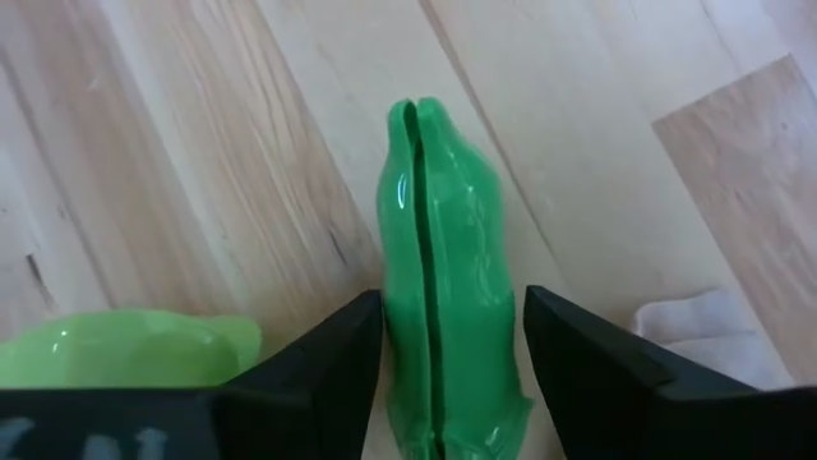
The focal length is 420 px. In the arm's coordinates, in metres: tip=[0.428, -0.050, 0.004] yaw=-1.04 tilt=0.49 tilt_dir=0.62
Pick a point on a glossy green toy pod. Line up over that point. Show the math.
Glossy green toy pod: pixel (439, 276)
Spot straight below the gripper: (451, 306)
Error right in the picture ≈ -0.003 m
Error up in the picture ≈ 0.007 m
Picture right, in the arm's axes = (cos(yaw), sin(yaw)) = (cos(-1.04), sin(-1.04)) = (0.506, -0.862)
Picture up, in the arm's axes = (-sin(yaw), cos(yaw)) = (0.862, 0.506)
Move = error right * picture right + error up * picture up = -0.003 * (0.506, -0.862) + 0.007 * (0.862, 0.506) = (0.005, 0.006) m
New position = tip + move = (0.428, -0.050) + (0.005, 0.006) = (0.433, -0.044) m
Length of the move = sqrt(0.005^2 + 0.006^2) = 0.008 m
Already lined up (within 0.02 m)? 0.008 < 0.02, so yes
